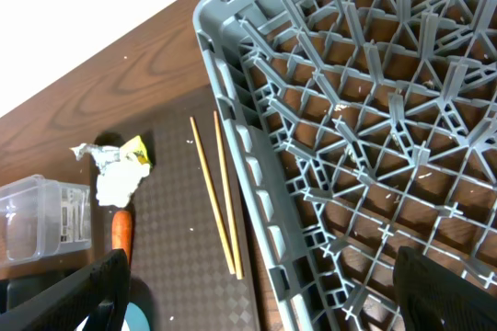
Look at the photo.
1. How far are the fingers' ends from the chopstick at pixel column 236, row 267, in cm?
About 31.6cm
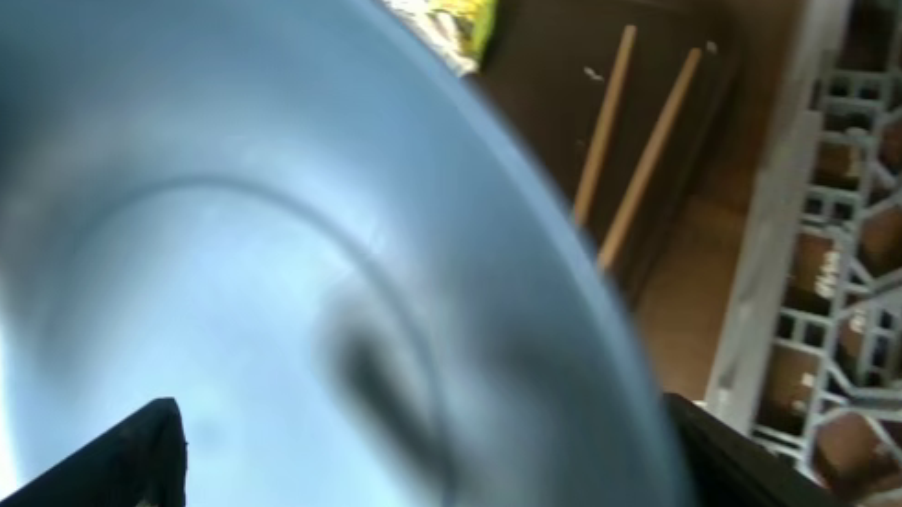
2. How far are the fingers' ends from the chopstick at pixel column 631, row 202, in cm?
About 29.3cm
